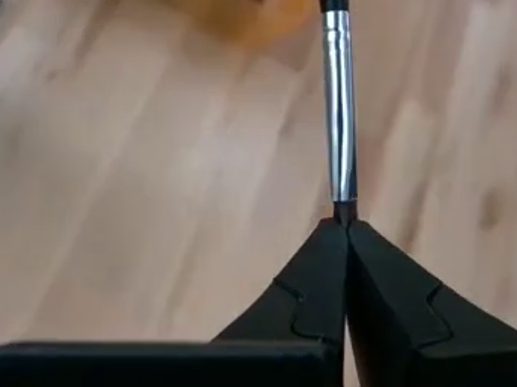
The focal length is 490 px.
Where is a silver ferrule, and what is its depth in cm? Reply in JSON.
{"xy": [338, 68], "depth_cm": 10.6}
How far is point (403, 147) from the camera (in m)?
0.392
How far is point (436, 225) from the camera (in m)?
0.388
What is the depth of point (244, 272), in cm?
31.6
